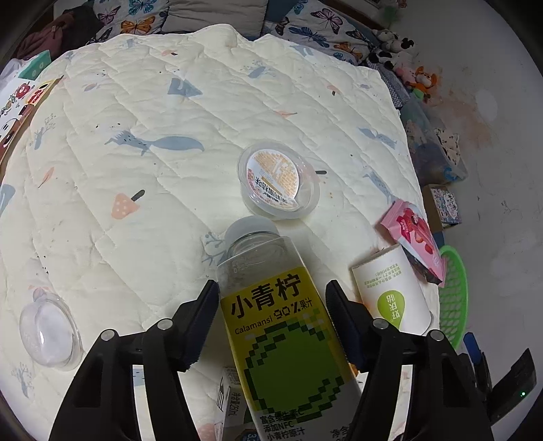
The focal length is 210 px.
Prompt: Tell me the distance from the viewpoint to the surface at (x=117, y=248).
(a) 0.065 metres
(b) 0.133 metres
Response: b

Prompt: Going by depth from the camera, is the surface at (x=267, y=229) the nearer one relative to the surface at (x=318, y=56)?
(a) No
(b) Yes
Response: b

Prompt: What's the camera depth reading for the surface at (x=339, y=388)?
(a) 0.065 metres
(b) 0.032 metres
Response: a

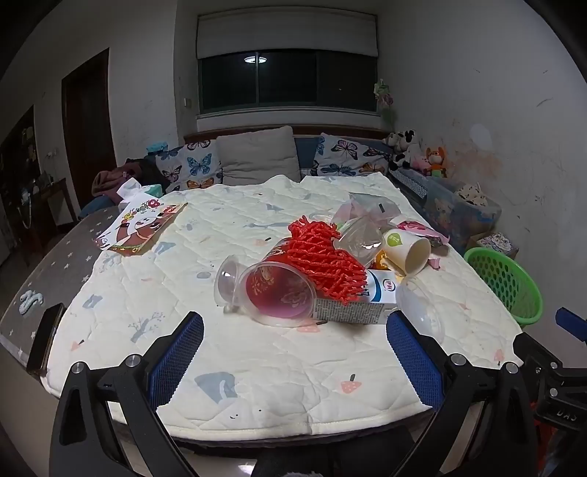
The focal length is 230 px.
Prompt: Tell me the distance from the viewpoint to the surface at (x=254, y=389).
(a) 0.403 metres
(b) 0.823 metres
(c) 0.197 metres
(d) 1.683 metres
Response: c

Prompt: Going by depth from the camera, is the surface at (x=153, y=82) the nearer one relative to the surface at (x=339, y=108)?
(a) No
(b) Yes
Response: b

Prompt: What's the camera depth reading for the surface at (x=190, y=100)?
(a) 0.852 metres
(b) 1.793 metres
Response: b

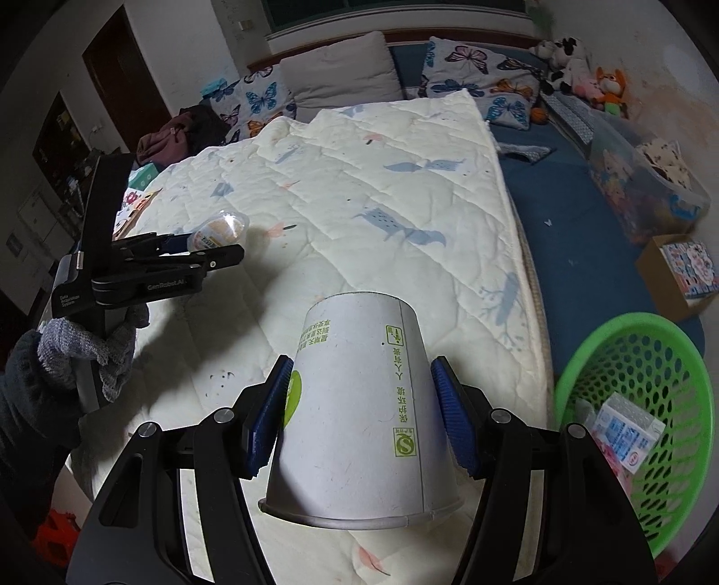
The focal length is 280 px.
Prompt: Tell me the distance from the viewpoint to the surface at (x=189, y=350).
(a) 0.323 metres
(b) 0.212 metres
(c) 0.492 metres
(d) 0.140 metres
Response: b

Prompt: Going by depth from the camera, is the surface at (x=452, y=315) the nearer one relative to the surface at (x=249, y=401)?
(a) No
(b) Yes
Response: a

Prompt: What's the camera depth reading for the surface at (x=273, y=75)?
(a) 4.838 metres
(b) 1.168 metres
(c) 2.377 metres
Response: b

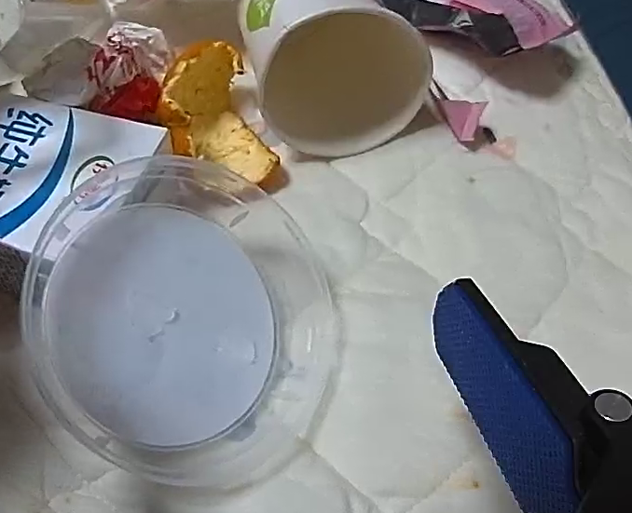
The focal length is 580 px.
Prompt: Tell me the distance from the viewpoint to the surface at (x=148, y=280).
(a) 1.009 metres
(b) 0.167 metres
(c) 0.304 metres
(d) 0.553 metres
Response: b

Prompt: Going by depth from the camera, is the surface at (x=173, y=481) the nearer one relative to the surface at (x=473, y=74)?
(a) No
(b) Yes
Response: b

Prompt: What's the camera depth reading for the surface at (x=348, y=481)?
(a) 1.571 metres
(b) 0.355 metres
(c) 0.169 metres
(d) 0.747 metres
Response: c

